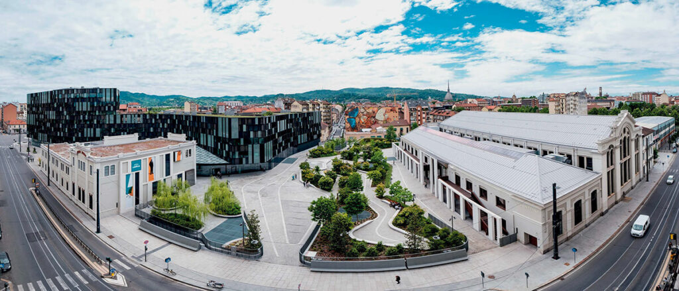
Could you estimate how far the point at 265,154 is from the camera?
76.1 m

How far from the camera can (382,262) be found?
98.1 feet

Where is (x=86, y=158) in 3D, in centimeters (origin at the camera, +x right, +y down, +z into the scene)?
(-3540, 176, 4628)

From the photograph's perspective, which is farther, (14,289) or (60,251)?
(60,251)

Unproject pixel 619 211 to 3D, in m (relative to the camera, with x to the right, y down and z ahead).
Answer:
(36.37, 8.52, 42.94)

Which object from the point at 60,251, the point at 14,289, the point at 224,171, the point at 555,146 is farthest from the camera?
the point at 224,171

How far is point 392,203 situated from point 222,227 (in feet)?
78.2

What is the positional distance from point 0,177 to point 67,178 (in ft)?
98.8

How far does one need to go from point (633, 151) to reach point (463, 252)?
1609 inches

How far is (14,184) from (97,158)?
3759 centimetres

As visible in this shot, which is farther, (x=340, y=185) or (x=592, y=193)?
(x=340, y=185)

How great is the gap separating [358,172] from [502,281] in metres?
48.9

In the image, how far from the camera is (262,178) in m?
69.9

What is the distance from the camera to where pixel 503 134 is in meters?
67.0

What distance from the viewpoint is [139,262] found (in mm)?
32688

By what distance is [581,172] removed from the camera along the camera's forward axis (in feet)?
128

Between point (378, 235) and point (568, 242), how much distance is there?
1955 cm

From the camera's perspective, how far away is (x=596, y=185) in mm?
39844

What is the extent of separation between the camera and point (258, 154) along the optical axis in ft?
245

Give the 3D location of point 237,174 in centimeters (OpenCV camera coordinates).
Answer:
(-2279, 653, 7406)

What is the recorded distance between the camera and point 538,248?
32281 millimetres

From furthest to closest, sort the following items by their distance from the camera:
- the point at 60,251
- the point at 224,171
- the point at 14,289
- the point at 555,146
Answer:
the point at 224,171
the point at 555,146
the point at 60,251
the point at 14,289

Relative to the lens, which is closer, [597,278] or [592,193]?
[597,278]
